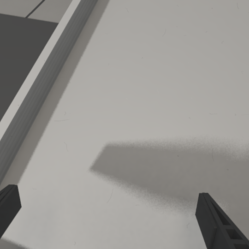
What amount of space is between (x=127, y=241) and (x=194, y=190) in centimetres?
5.0

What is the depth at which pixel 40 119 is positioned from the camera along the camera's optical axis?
168 millimetres

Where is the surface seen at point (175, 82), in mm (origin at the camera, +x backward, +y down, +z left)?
(-167, -33, -40)

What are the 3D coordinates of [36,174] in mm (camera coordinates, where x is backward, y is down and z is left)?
(-150, 35, 61)

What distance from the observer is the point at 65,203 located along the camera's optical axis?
0.14 metres

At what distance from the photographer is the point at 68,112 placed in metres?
0.17

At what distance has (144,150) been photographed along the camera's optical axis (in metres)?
0.15

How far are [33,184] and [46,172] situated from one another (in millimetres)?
11

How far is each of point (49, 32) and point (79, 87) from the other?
0.08 metres

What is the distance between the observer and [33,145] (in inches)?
6.29

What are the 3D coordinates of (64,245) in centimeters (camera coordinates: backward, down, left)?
(-12.9, 7.2, 3.6)

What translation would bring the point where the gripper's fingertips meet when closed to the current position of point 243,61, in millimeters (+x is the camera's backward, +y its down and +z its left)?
(-59, -87, -102)

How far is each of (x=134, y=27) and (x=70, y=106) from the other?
9.5cm

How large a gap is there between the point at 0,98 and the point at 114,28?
118 mm

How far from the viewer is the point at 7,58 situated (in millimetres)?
205

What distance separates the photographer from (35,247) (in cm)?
13.0

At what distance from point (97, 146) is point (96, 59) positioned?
0.262ft

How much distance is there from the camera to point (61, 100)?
0.17 metres

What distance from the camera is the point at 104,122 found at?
0.16 metres
